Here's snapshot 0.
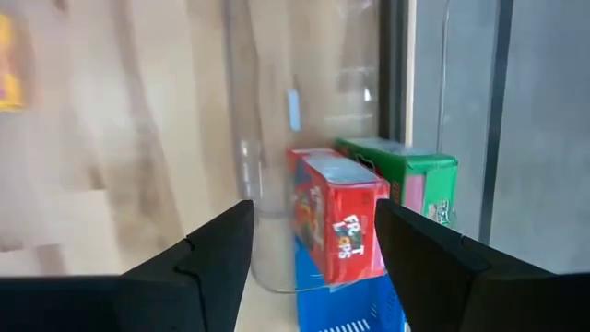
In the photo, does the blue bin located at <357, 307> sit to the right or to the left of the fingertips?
right

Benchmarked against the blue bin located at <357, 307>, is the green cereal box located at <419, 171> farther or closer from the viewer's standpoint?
closer

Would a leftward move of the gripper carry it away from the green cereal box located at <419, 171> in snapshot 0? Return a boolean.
True

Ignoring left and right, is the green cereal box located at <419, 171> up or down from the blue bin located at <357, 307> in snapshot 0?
up

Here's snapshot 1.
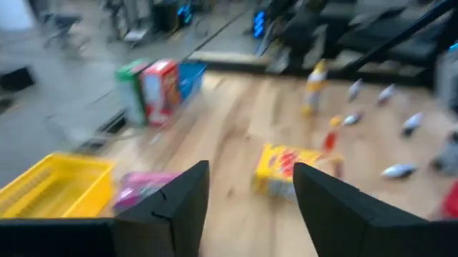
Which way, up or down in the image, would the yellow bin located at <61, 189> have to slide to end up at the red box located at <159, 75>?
up

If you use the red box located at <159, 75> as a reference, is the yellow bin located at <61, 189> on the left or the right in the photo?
left

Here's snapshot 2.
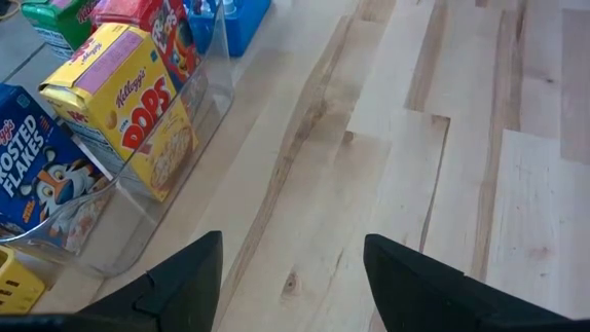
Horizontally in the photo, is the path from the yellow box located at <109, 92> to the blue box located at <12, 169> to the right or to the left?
left

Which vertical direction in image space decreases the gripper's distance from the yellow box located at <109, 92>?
up

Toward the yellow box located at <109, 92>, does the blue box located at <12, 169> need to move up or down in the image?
up

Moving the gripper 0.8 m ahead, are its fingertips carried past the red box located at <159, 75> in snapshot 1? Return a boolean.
True

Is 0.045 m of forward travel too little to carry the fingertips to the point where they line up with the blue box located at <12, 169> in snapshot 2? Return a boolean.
True

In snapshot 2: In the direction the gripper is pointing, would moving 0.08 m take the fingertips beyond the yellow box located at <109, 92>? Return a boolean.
False

